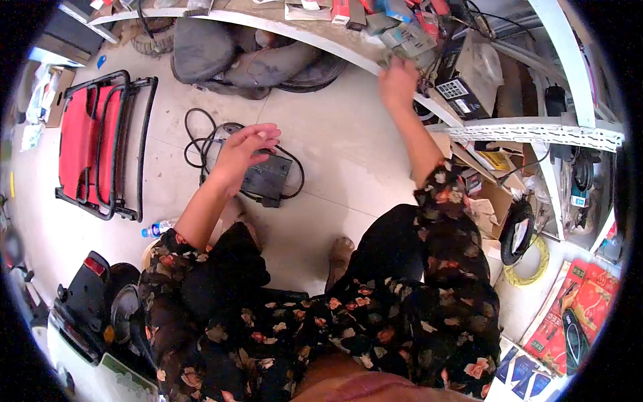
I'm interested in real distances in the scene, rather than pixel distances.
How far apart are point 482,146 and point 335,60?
0.58m

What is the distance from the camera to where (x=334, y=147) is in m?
0.70

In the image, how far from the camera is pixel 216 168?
28.4 centimetres

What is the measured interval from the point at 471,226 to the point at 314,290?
2.058 feet

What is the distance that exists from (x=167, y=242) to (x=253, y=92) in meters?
0.50

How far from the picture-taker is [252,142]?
0.992 feet

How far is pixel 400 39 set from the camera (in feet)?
1.12

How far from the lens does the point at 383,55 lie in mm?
379

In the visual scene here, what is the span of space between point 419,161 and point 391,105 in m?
0.12

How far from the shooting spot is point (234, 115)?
0.60 metres

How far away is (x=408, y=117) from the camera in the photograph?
1.061ft

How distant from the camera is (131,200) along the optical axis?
46.5 centimetres

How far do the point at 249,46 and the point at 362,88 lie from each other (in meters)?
0.40

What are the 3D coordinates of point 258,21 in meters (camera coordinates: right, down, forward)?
(-0.126, -0.389, 0.327)

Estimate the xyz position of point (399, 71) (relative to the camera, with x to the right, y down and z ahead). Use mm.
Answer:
(166, -241, 329)

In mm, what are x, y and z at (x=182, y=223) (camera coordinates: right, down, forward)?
(-207, 45, 272)

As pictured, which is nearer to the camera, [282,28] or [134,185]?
[282,28]

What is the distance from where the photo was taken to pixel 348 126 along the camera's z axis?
0.69 metres

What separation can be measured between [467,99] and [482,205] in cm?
55.6
